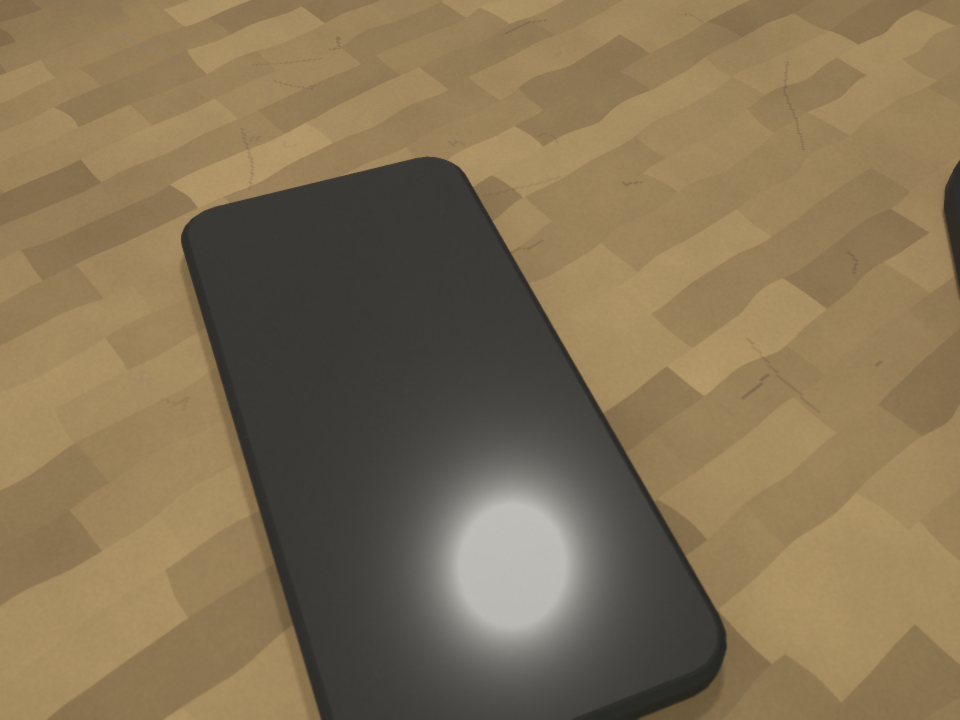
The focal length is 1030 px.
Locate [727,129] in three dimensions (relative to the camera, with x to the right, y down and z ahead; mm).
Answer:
(67, -63, 281)

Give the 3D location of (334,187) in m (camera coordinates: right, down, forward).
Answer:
(-0.036, -0.042, 0.252)

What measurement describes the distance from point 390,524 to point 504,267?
0.232 ft

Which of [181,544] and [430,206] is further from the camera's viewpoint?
[430,206]

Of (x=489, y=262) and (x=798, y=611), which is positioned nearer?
(x=798, y=611)

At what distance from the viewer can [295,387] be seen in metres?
0.212

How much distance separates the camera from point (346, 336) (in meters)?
0.221

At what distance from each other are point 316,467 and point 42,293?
8.8cm

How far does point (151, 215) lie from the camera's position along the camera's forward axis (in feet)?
0.842

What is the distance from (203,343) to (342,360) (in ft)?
0.117

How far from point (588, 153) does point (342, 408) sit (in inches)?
4.23

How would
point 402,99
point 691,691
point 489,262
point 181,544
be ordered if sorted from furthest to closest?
point 402,99, point 489,262, point 181,544, point 691,691

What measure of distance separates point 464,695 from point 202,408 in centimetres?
8.7

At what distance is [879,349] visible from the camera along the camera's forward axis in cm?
23.1

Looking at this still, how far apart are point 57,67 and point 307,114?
77 mm

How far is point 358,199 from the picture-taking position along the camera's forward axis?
24.9 centimetres

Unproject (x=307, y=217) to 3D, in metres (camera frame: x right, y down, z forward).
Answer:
(-0.041, -0.034, 0.245)

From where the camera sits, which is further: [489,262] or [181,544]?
[489,262]

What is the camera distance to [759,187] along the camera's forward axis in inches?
10.46

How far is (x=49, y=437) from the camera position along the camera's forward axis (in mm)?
214

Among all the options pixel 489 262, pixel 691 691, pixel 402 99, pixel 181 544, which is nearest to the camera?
pixel 691 691

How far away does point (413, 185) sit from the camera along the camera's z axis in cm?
25.2

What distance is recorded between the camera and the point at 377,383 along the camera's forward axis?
21.3 cm
